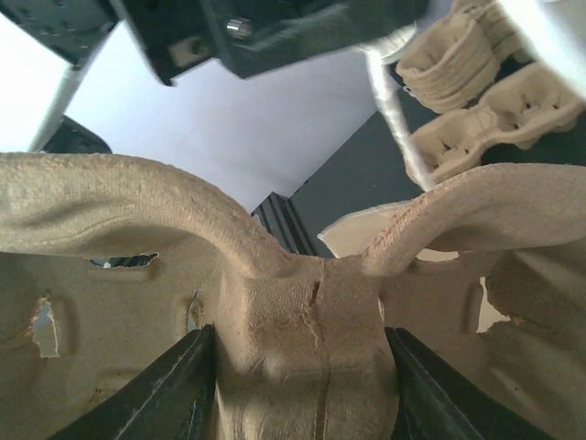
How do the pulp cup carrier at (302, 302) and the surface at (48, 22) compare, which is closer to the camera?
pulp cup carrier at (302, 302)
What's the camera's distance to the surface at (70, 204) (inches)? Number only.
2.7
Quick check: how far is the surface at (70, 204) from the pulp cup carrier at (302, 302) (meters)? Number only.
0.049
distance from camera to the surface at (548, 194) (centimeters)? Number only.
7.3
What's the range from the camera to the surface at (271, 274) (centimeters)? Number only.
7.1
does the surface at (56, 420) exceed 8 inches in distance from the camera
no
